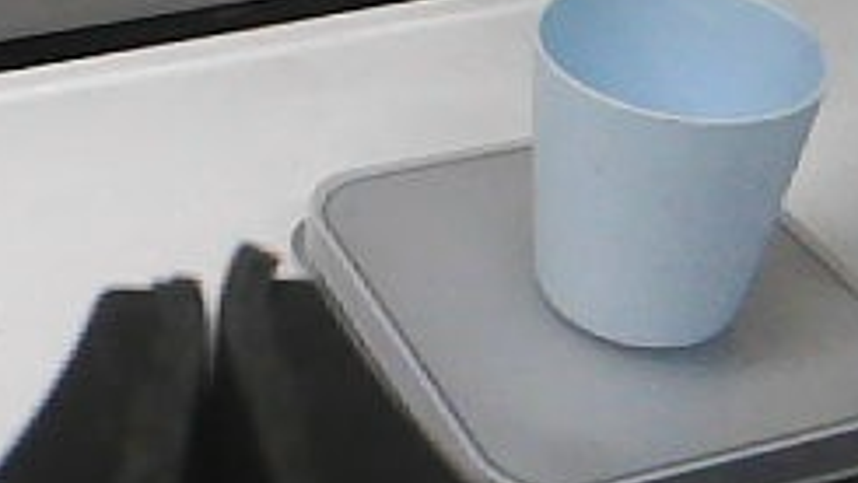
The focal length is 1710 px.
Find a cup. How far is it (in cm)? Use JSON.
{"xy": [674, 85], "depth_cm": 48.9}
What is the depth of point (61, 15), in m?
0.675
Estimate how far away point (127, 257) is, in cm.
56.8
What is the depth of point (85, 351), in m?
0.108
